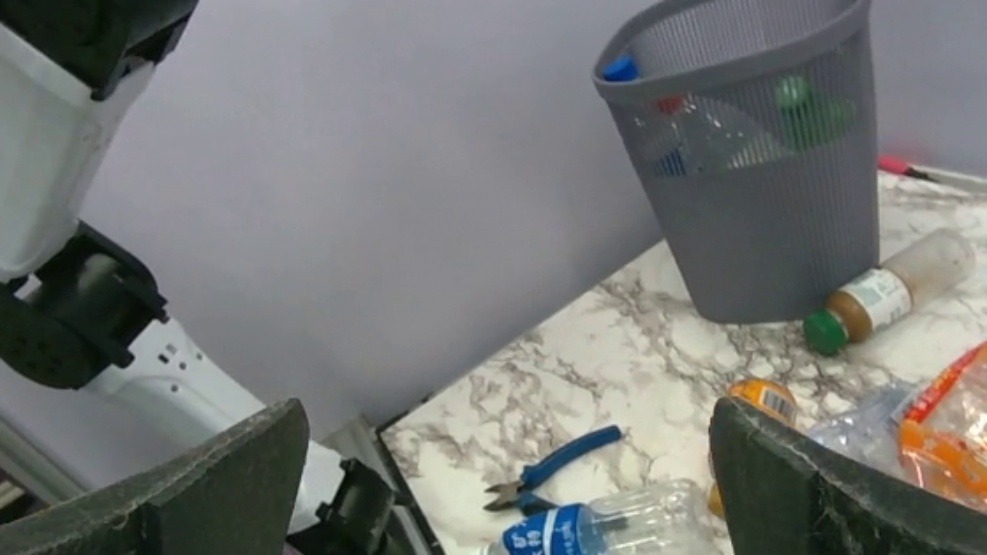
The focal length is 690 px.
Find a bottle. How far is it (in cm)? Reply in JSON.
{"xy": [936, 265], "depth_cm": 65.4}
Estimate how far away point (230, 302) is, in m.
0.774
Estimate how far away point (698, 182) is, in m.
0.645
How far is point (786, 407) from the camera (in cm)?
58.3
